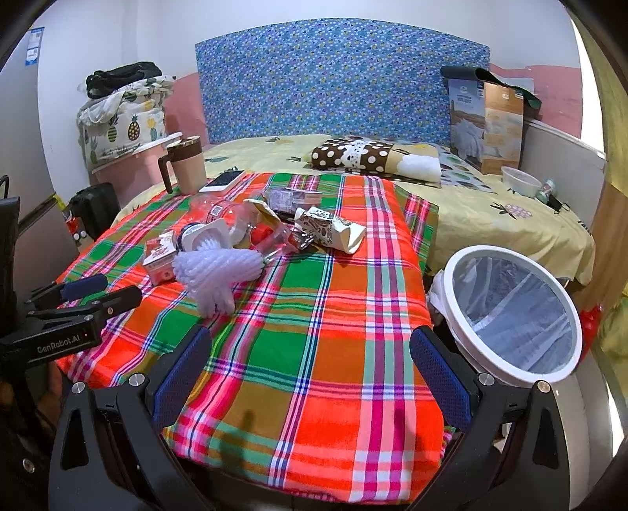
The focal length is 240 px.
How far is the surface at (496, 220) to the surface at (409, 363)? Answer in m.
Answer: 0.625
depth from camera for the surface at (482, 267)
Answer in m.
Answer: 0.316
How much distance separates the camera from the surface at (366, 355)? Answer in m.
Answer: 0.191
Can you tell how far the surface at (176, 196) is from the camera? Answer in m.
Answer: 0.521
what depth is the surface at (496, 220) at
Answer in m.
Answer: 0.541
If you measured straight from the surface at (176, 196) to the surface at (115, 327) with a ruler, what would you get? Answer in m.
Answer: 0.404
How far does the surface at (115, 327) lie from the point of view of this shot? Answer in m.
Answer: 0.210
